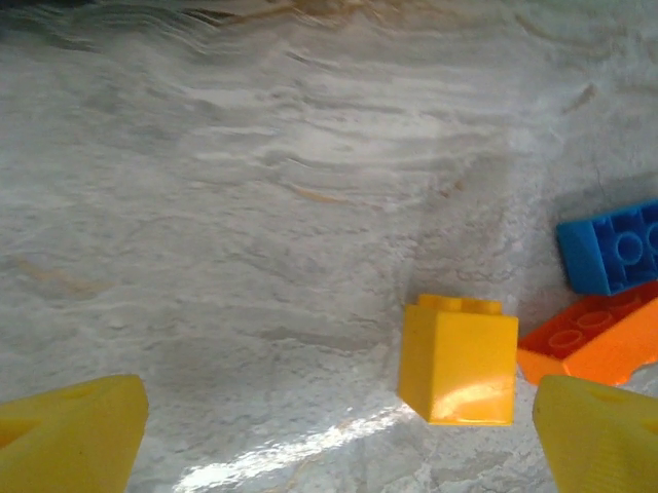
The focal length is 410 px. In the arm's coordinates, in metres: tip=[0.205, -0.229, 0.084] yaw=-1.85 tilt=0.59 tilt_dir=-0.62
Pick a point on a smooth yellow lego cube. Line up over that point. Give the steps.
Smooth yellow lego cube: pixel (458, 359)
Going straight down, the gripper lands at: (301, 354)
Error right in the image ≈ 0.050 m
Error up in the image ≈ 0.001 m
Image right, in the arm's axes = (cos(yaw), sin(yaw)) = (cos(-1.85), sin(-1.85)) = (-0.276, -0.961)
Image up, in the arm's axes = (-sin(yaw), cos(yaw)) = (0.961, -0.276)
Move = error right * image right + error up * image up = 0.050 * (-0.276, -0.961) + 0.001 * (0.961, -0.276) = (-0.013, -0.048) m
Target = tip + move = (0.205, -0.229) + (-0.013, -0.048) = (0.192, -0.277) m
Length of the move = sqrt((-0.013)^2 + (-0.048)^2) = 0.050 m
Lined up before the move (within 0.02 m)? 0.050 >= 0.02, so no
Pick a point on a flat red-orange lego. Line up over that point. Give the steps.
Flat red-orange lego: pixel (596, 344)
Going straight down, the gripper lands at: (301, 354)
Error right in the image ≈ 0.108 m
Error up in the image ≈ 0.004 m
Image right, in the arm's axes = (cos(yaw), sin(yaw)) = (cos(-1.85), sin(-1.85)) = (-0.276, -0.961)
Image up, in the arm's axes = (-sin(yaw), cos(yaw)) = (0.961, -0.276)
Move = error right * image right + error up * image up = 0.108 * (-0.276, -0.961) + 0.004 * (0.961, -0.276) = (-0.026, -0.105) m
Target = tip + move = (0.205, -0.229) + (-0.026, -0.105) = (0.179, -0.334) m
Length of the move = sqrt((-0.026)^2 + (-0.105)^2) = 0.108 m
Lined up before the move (within 0.02 m)? 0.108 >= 0.02, so no
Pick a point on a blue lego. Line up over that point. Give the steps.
Blue lego: pixel (612, 248)
Going straight down, the gripper lands at: (301, 354)
Error right in the image ≈ 0.123 m
Error up in the image ≈ 0.042 m
Image right, in the arm's axes = (cos(yaw), sin(yaw)) = (cos(-1.85), sin(-1.85)) = (-0.276, -0.961)
Image up, in the arm's axes = (-sin(yaw), cos(yaw)) = (0.961, -0.276)
Move = error right * image right + error up * image up = 0.123 * (-0.276, -0.961) + 0.042 * (0.961, -0.276) = (0.006, -0.130) m
Target = tip + move = (0.205, -0.229) + (0.006, -0.130) = (0.211, -0.359) m
Length of the move = sqrt(0.006^2 + (-0.130)^2) = 0.130 m
Lined up before the move (within 0.02 m)? 0.130 >= 0.02, so no
